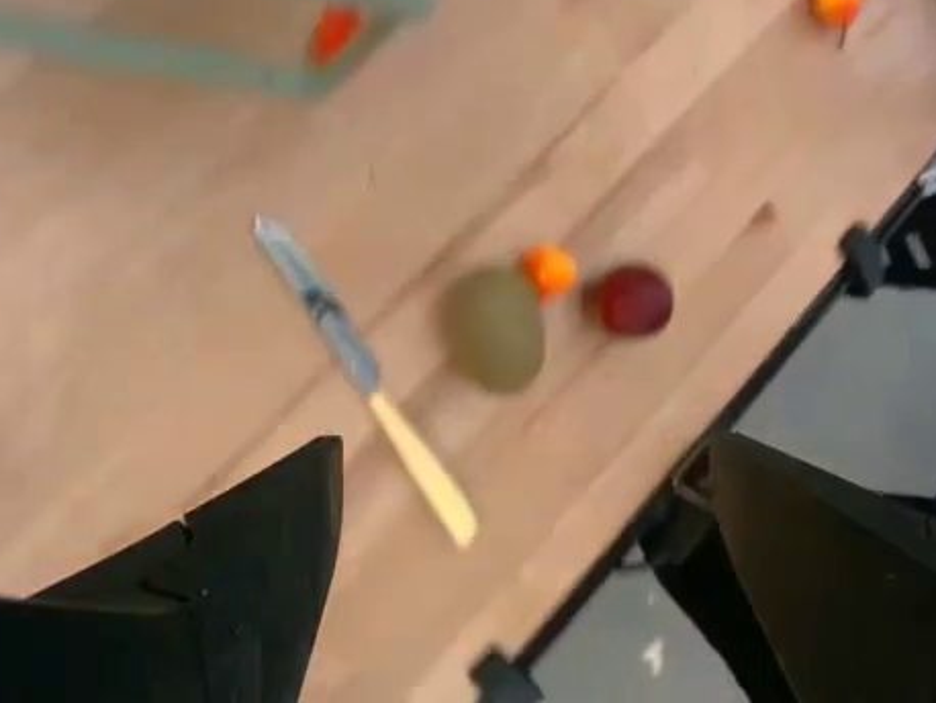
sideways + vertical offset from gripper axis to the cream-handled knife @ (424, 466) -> Shift 3.3 centimeters left and 13.8 centimeters down.
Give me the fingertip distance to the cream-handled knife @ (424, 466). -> Distance is 26.9 centimeters.
